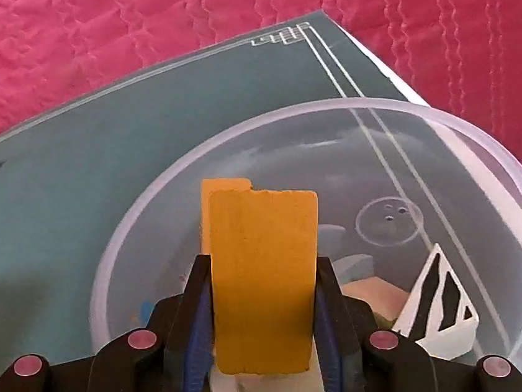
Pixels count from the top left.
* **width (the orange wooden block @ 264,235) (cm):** 2.9
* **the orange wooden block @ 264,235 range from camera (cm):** 10.1
